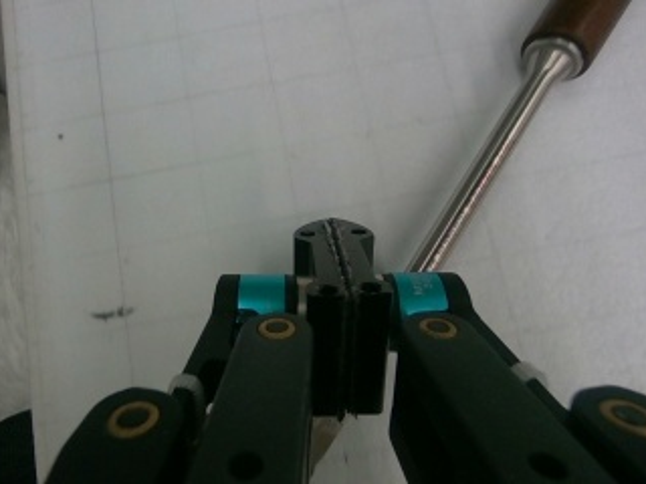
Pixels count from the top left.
Question: Need depth of the spot at pixel (21, 339) from the camera.
(1) 18.2 cm
(2) 34.0 cm
Answer: 1

Question: How much distance separates the camera from the spot at pixel (582, 160)?
(1) 24.7 cm
(2) 12.2 cm
Answer: 2

Question: What depth does the camera see the spot at pixel (99, 69) at?
(1) 7.8 cm
(2) 18.1 cm
(3) 11.9 cm
Answer: 3

Question: What's the 3D distance the spot at pixel (497, 232) to the spot at pixel (83, 368)?
(1) 11.0 cm
(2) 5.3 cm
Answer: 1

Question: From where this photo was taken, how far away is the spot at pixel (287, 182)?
(1) 42.8 cm
(2) 11.6 cm
(3) 6.0 cm
(4) 22.3 cm
Answer: 2

